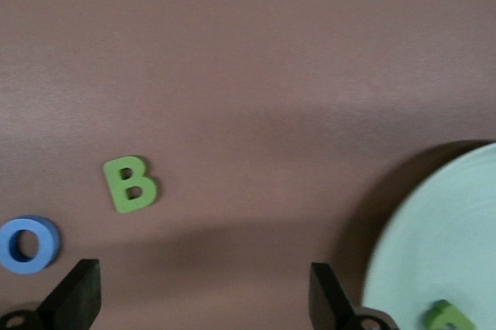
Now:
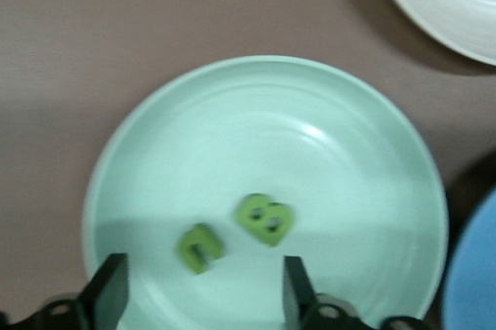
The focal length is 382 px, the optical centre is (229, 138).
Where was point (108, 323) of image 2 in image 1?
on the gripper
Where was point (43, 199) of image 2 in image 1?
[284, 298]
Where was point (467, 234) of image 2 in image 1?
out of view
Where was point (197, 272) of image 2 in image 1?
out of view
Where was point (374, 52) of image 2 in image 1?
out of view
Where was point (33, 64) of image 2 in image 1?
[264, 164]
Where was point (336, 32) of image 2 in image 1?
out of view
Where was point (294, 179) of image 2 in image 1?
out of view
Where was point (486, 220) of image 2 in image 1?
out of view
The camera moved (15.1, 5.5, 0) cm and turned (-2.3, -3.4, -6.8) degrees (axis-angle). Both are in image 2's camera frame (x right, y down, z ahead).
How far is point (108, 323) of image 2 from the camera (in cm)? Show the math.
Match in image 1: it moves with the camera, so can't triangulate
Estimated depth ≈ 13.3 cm
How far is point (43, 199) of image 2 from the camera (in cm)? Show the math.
Match in image 1: (284, 298)
Lens distortion: small
With the camera's turn undone = (284, 298) rotated by (2.3, 3.4, 6.8) degrees = (288, 288)
Parallax in x = 288 - 43 = 245 px
Pixels from centre = 288 - 229 = 59 px
Depth = (focal length × move right - pixels from centre × move ahead) / parallax = (382 × 15.1 - 59 × 0) / 245 = (5768.2 - 0) / 245 = 5768.2 / 245 = 23.5 cm
